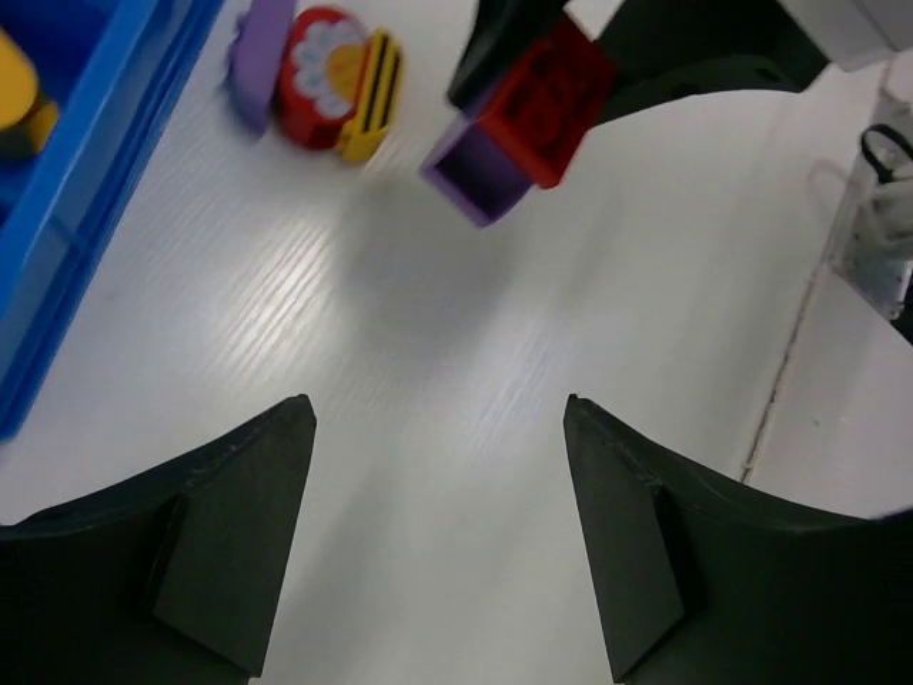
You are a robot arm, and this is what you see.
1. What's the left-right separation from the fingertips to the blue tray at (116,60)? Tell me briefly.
Just about 10.9 cm to the left.
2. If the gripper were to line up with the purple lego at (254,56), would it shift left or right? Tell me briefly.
My answer: left.
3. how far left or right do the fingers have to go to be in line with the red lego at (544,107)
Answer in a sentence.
I'd say 3.5 cm to the right.
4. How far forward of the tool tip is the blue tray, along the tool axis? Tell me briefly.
Something like 11.3 cm.
